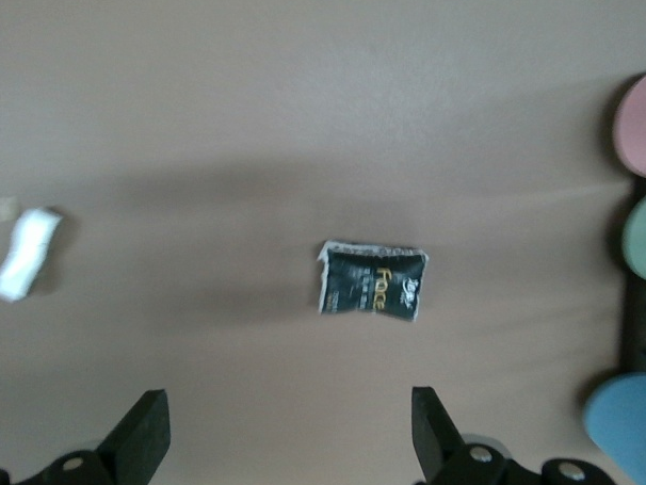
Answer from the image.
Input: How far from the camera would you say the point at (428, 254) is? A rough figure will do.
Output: around 331mm
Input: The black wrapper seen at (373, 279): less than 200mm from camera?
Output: no
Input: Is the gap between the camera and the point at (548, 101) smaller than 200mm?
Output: no
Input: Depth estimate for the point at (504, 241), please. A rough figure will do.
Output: around 329mm
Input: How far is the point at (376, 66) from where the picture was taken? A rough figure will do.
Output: around 294mm
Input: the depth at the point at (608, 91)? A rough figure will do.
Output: around 302mm
